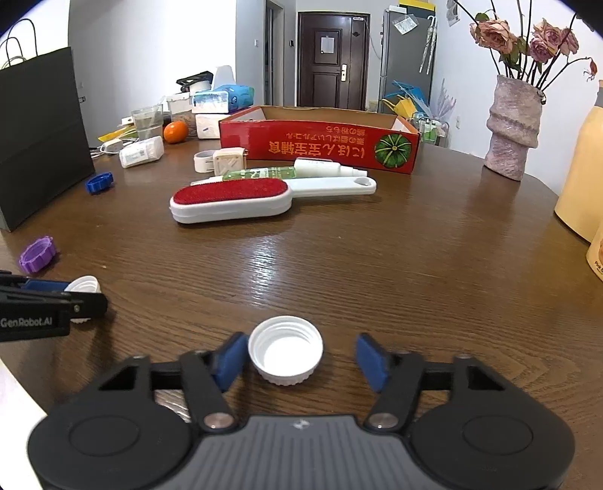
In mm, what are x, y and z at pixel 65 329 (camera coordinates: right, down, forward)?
(-121, 29, 102)

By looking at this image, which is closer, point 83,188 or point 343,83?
point 83,188

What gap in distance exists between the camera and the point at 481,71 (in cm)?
103.7

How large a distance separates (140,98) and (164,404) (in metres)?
3.81

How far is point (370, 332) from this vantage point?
0.18 meters

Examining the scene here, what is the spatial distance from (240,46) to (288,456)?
323.6 centimetres

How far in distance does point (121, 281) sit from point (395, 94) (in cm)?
291.3

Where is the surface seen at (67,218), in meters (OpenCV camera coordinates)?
(-0.360, -0.083, 0.310)

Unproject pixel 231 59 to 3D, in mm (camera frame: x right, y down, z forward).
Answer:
(-716, -2138, 2158)

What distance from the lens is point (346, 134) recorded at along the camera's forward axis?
38.9 centimetres

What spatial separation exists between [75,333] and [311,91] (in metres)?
5.01

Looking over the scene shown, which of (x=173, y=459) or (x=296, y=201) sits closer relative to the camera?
(x=173, y=459)

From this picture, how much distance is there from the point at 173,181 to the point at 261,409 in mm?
369

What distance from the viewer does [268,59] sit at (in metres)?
2.92

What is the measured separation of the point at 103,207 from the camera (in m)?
0.33

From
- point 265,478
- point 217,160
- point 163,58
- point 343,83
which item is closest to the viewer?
point 265,478

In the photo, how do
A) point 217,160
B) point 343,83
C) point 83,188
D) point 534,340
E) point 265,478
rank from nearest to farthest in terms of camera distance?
point 265,478 → point 534,340 → point 217,160 → point 83,188 → point 343,83

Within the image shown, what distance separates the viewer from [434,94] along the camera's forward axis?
2.12 metres

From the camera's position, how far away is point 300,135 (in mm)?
403

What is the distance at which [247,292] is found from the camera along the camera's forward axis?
0.668ft

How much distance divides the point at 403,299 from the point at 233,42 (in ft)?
9.98

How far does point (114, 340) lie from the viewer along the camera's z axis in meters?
0.16

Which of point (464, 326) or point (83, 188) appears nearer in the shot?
point (464, 326)
